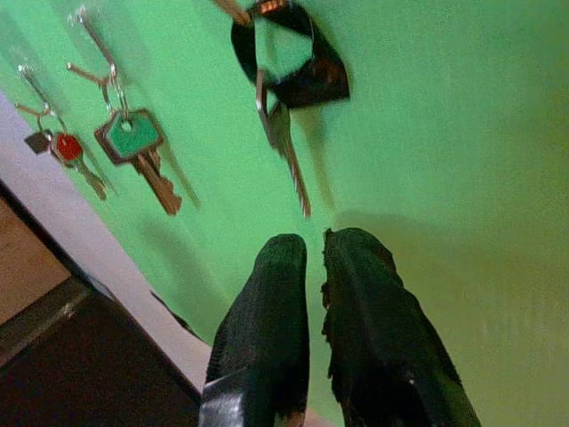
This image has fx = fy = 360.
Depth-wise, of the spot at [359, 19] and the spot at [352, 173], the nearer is the spot at [359, 19].
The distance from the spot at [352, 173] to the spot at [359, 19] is 4 centimetres.
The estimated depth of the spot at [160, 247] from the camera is 26 centimetres.
